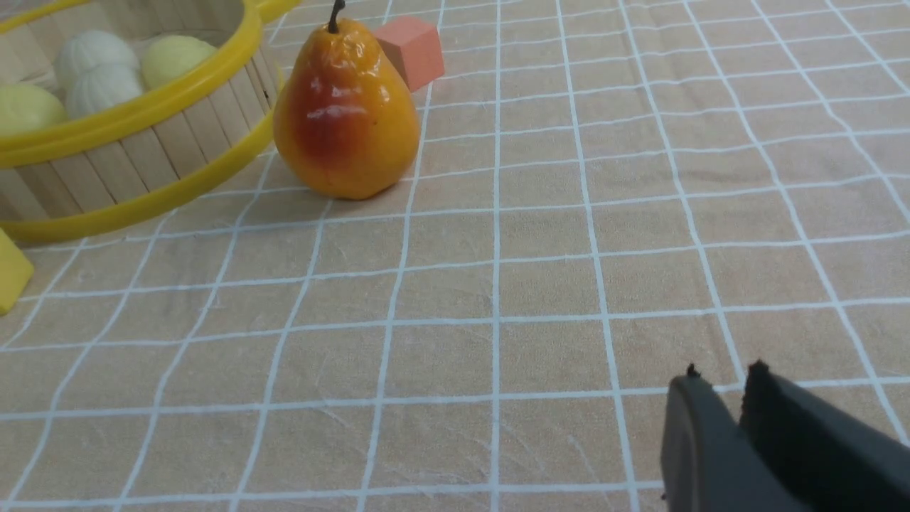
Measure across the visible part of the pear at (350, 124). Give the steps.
Actual size ≈ 8.1 cm
Edge pixels: (296, 59), (398, 181)
Size in the image = √((398 - 296)² + (181 - 59)²) = 159 px
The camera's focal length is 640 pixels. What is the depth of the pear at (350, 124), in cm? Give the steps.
Distance = focal length · actual size / size in the image = 640 · 8.1 / 159 = 32.6 cm
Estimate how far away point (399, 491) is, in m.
0.233
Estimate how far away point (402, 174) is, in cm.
36.4
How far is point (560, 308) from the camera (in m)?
0.286
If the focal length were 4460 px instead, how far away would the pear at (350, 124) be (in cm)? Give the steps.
Distance = focal length · actual size / size in the image = 4460 · 8.1 / 159 = 227.2 cm
